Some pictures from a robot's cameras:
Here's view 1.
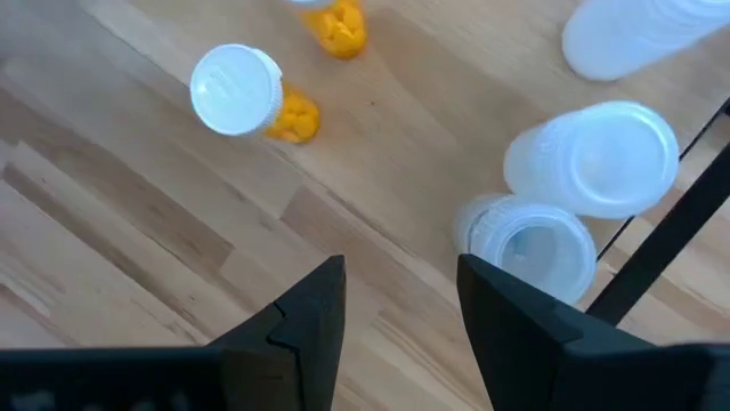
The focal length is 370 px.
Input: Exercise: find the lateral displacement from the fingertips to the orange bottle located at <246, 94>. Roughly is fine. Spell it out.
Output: Left: two inches
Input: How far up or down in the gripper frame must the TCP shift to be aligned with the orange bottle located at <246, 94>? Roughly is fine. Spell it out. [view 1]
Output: Up: two inches
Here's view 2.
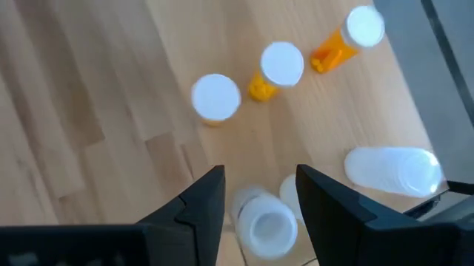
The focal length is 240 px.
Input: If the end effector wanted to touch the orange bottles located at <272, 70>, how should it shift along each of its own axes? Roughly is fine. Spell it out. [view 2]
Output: Right: zero inches, then up: two inches, then forward: two inches
